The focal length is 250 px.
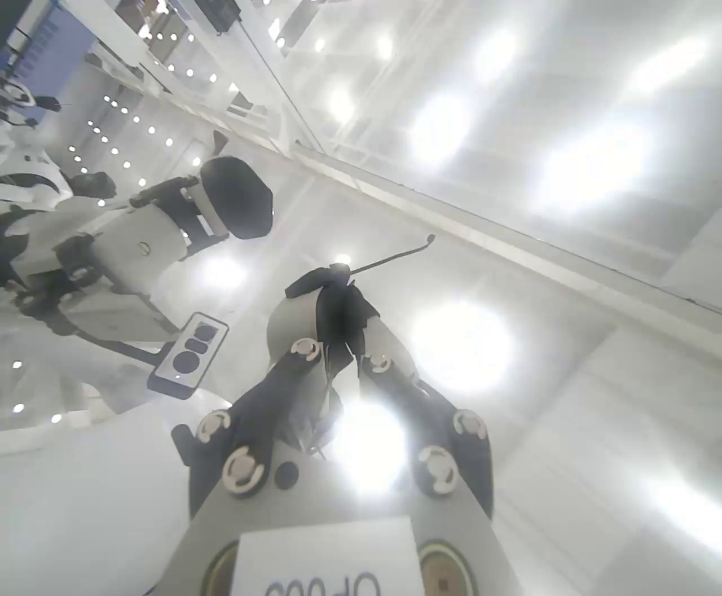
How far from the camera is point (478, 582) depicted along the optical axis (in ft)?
0.161

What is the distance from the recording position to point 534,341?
2231 millimetres

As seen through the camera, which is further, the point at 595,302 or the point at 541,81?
the point at 541,81

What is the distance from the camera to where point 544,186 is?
2.123 metres

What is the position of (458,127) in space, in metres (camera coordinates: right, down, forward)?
(1.152, -1.743, 2.599)

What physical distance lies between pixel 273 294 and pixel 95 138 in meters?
6.341

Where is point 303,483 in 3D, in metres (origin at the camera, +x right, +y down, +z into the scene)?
(-0.011, 0.045, 0.061)

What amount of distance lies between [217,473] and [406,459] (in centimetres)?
4.9

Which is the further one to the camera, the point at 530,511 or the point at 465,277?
the point at 465,277

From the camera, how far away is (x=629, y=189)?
181.7 centimetres

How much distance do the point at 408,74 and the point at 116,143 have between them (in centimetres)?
680.8

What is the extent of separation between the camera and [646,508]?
1473 millimetres

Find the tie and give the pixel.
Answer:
[395,258]

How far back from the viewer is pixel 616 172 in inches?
70.27

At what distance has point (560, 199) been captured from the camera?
2020mm

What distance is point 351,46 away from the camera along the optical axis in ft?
11.875

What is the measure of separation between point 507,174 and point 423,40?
213.7 cm

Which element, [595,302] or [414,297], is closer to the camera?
[595,302]
